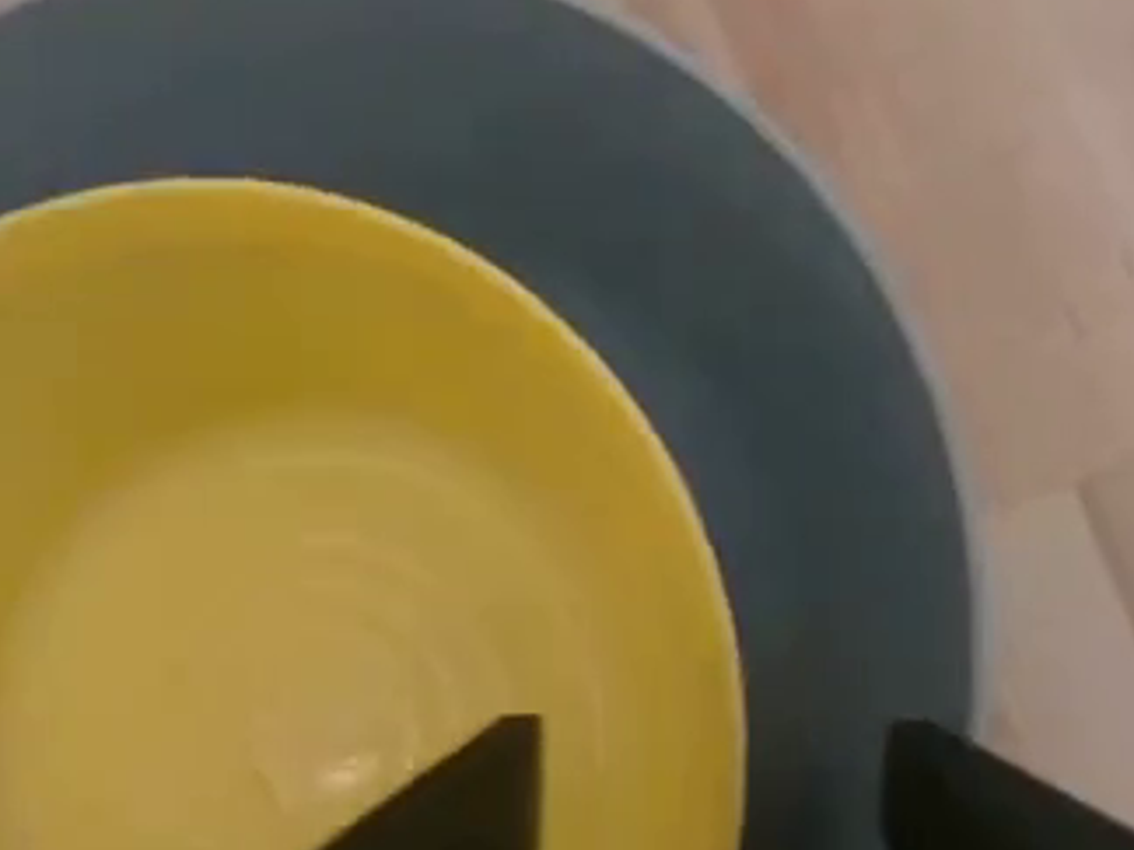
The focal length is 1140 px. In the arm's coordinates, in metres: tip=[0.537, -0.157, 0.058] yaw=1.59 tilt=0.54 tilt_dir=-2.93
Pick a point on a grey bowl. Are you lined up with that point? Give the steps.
Grey bowl: at (400, 82)
Going straight down, the gripper lands at: (746, 755)
Error right in the picture ≈ -0.042 m
Error up in the picture ≈ 0.084 m
Picture right, in the arm's axes = (cos(yaw), sin(yaw)) = (cos(1.59), sin(1.59)) = (-0.019, 1.000)
Picture up, in the arm's axes = (-sin(yaw), cos(yaw)) = (-1.000, -0.019)
Move = error right × picture right + error up × picture up = -0.042 × (-0.019, 1.000) + 0.084 × (-1.000, -0.019) = (-0.083, -0.044) m
Target = tip + move = (0.537, -0.157) + (-0.083, -0.044) = (0.454, -0.201) m
Distance to move = √((-0.083)² + (-0.044)²) = 0.094 m
Lined up (within 0.02 m)? 0.094 ≥ 0.02, so no
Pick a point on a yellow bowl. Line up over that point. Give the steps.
Yellow bowl: at (190, 505)
Going straight down, the gripper lands at: (746, 755)
Error right in the picture ≈ -0.070 m
Error up in the picture ≈ 0.031 m
Picture right, in the arm's axes = (cos(yaw), sin(yaw)) = (cos(1.59), sin(1.59)) = (-0.019, 1.000)
Picture up, in the arm's axes = (-sin(yaw), cos(yaw)) = (-1.000, -0.019)
Move = error right × picture right + error up × picture up = -0.070 × (-0.019, 1.000) + 0.031 × (-1.000, -0.019) = (-0.030, -0.071) m
Target = tip + move = (0.537, -0.157) + (-0.030, -0.071) = (0.507, -0.228) m
Distance to move = √((-0.030)² + (-0.071)²) = 0.077 m
Lined up before the move (within 0.02 m)? 0.077 ≥ 0.02, so no
